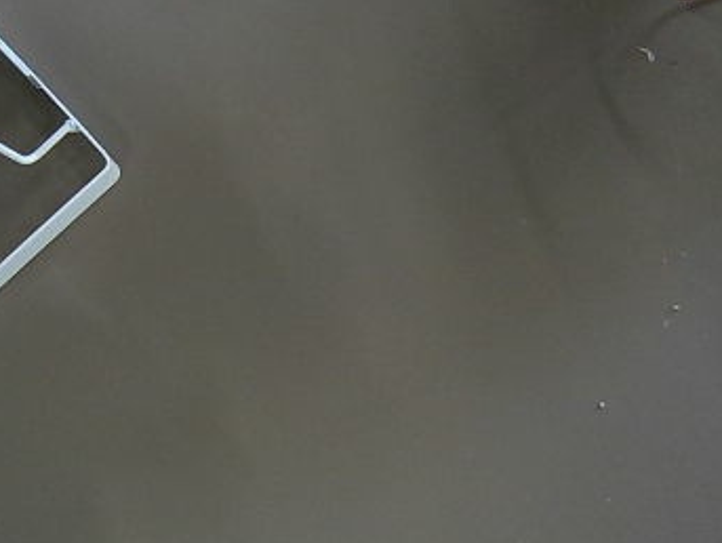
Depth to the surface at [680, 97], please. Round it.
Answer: 0.41 metres
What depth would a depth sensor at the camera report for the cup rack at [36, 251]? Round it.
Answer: 0.41 metres
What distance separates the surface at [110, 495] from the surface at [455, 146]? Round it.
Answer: 0.20 metres
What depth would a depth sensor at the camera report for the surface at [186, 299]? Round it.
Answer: 0.40 metres
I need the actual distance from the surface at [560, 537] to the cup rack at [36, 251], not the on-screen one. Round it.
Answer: 0.24 metres
